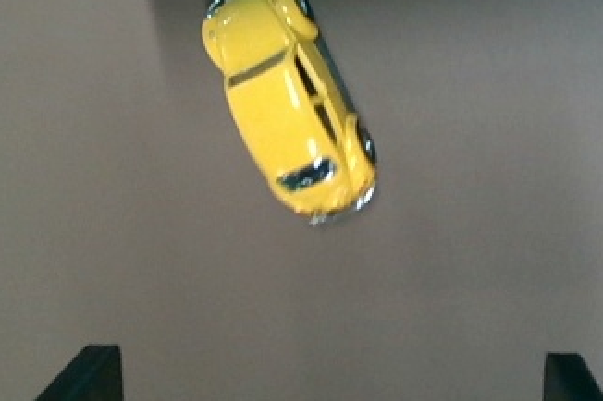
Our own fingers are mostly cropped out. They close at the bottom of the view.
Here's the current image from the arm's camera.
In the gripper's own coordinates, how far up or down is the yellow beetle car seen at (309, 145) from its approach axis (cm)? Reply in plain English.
For the arm to point straight at the yellow beetle car seen at (309, 145), its up/down shift in the gripper's own frame is 4.0 cm up.

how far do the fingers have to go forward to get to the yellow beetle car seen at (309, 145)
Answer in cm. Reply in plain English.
Depth-wise, along the approach, the yellow beetle car seen at (309, 145) lies in front of the fingers by 14.2 cm.

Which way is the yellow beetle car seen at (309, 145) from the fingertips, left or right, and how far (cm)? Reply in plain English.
Measured left/right from the fingertips, the yellow beetle car seen at (309, 145) sits 1.9 cm to the left.

